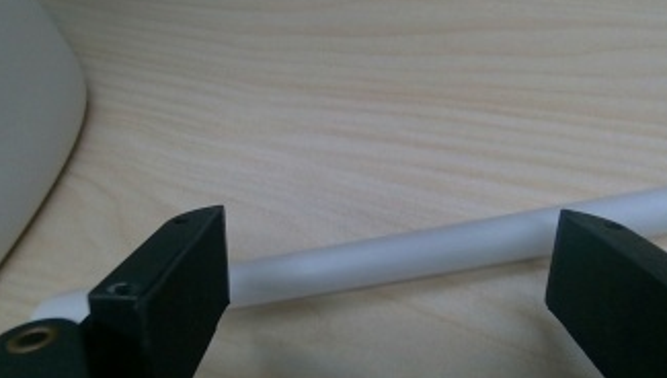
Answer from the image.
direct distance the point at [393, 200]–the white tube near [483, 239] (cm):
3
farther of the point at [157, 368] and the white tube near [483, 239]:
white tube near [483, 239]
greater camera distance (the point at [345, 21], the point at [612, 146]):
point at [345, 21]
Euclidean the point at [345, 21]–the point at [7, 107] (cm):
12
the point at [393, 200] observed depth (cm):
13
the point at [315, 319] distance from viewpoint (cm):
11
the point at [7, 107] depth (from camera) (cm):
13
